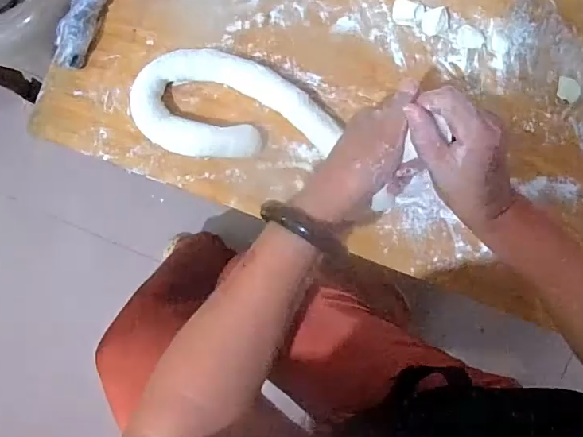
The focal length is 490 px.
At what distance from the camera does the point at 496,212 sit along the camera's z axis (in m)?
0.36

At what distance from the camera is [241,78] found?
45.5cm

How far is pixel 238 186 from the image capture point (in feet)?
1.58

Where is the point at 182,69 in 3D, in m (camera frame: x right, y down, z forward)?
(-0.108, -0.146, 0.458)

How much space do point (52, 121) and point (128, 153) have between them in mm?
102

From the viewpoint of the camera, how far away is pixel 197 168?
0.48m

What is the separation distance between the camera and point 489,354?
83.6cm

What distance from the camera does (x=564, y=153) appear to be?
466mm

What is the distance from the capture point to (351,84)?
473 mm

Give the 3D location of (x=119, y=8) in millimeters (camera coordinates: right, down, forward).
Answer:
(-193, -234, 487)

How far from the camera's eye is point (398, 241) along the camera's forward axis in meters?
0.47

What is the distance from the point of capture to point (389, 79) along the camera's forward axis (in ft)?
1.54

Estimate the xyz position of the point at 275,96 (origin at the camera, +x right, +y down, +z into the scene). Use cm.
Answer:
(-1.7, -11.6, 45.5)

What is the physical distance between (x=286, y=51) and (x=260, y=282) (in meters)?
0.26
